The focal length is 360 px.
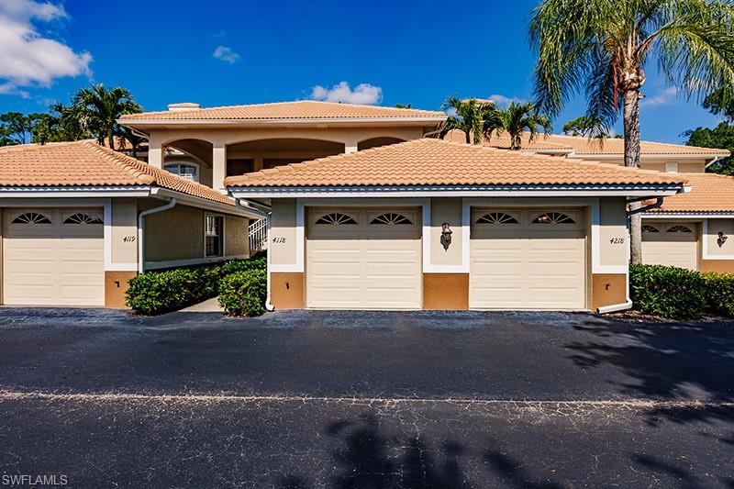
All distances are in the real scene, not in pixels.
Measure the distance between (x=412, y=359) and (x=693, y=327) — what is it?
20.3 ft

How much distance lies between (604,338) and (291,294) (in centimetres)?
654

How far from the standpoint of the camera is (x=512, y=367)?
519cm

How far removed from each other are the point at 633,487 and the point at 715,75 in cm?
1033

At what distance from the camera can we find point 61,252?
9.11 m

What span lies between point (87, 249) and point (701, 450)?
11763 millimetres

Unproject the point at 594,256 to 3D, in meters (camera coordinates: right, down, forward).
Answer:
(5.31, 0.28, 8.34)

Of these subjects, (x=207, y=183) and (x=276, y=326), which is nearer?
(x=276, y=326)

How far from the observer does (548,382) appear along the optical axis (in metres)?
4.68

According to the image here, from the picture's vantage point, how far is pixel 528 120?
17281 mm

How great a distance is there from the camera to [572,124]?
34.6 meters

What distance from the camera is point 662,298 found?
7965 mm

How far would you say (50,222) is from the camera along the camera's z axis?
29.9 feet

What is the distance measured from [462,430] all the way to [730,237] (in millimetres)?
14755

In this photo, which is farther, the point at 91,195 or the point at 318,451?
the point at 91,195

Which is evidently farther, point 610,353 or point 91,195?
point 91,195

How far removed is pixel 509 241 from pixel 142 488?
26.7 ft

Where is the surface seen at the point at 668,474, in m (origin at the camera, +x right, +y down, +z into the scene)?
(2.42, 1.85, 2.87)

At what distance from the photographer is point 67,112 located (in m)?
17.0

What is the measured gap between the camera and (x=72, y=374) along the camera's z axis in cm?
495

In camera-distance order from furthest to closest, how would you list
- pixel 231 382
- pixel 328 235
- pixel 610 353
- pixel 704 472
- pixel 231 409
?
1. pixel 328 235
2. pixel 610 353
3. pixel 231 382
4. pixel 231 409
5. pixel 704 472

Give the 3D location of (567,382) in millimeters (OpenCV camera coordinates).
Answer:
(2617, 1796, 4676)

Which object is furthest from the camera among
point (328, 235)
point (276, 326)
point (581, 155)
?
point (581, 155)
